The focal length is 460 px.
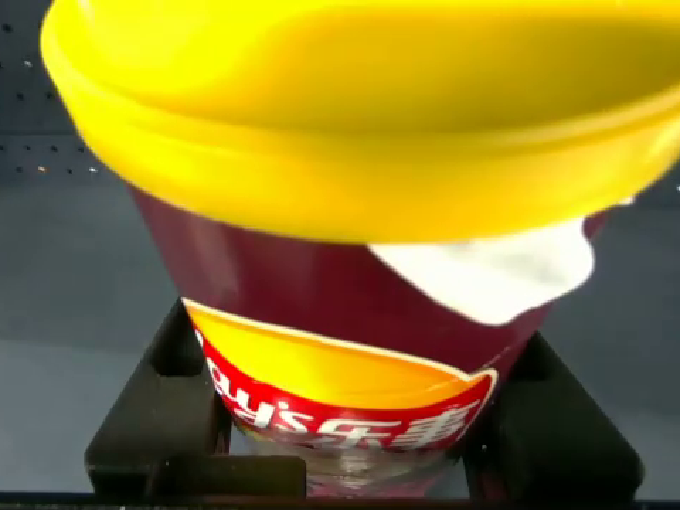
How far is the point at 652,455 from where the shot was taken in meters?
0.25

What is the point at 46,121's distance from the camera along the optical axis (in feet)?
1.11

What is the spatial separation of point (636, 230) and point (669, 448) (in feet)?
0.48

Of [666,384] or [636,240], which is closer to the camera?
[666,384]

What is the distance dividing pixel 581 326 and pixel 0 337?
368 millimetres

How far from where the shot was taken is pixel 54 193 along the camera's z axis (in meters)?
0.38

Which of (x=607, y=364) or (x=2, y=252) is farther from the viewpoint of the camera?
(x=2, y=252)

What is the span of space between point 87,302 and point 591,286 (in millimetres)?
332

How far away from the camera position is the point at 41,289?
314 millimetres

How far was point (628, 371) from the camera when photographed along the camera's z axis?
27.7 centimetres

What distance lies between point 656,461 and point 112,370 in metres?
0.30

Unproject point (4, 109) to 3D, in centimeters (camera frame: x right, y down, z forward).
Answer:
(-25.3, -11.0, 33.3)

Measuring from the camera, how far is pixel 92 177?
375 mm

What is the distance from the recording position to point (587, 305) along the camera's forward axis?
0.997 ft

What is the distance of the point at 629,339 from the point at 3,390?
37.5cm

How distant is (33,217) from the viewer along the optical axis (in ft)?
1.18

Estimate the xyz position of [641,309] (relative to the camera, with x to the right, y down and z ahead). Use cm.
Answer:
(18.2, 3.3, 30.2)

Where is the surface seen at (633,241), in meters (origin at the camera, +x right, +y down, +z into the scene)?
(0.196, -0.009, 0.332)

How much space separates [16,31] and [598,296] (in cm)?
40.7

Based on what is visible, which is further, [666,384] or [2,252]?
[2,252]

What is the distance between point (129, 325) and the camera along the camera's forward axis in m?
0.30
